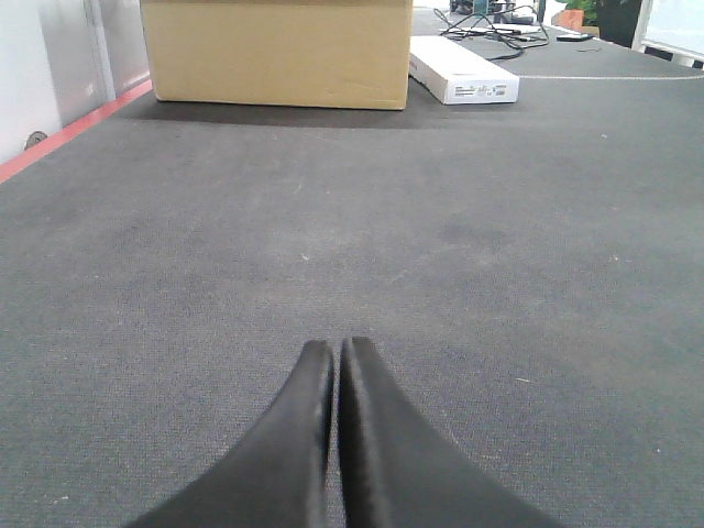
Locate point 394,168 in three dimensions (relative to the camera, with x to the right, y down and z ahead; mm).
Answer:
(72, -91, 702)

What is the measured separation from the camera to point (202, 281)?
45.5 centimetres

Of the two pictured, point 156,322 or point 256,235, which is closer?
point 156,322

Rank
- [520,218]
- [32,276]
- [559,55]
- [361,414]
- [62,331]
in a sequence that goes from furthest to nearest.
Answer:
[559,55] → [520,218] → [32,276] → [62,331] → [361,414]

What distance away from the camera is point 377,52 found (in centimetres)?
92.5

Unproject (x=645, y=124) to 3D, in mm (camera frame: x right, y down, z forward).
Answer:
(505, -189, 904)

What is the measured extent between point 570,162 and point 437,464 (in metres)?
0.735

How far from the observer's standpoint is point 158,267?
1.554ft

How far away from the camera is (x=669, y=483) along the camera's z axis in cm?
28.4

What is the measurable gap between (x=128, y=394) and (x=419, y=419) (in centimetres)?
29.9

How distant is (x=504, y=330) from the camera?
15.62 inches

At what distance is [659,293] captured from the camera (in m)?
0.443

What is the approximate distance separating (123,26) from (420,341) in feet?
3.491

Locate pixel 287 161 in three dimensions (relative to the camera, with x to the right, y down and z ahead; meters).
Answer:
(-0.067, -0.105, 0.725)

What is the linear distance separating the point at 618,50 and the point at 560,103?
75.7cm

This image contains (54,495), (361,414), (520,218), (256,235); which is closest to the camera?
(361,414)

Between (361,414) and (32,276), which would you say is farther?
(32,276)

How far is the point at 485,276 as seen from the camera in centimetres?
46.5

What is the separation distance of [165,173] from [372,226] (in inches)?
11.42

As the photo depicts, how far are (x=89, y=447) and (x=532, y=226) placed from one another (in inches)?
17.21

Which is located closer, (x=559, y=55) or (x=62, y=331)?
(x=62, y=331)

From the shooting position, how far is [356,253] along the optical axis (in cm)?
49.9

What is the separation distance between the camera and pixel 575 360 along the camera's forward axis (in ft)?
1.211
